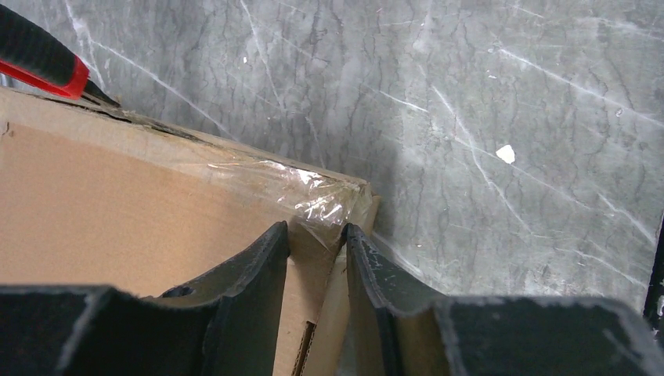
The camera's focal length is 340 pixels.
The distance separating the box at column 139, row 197 from the fingertips is 10 cm.
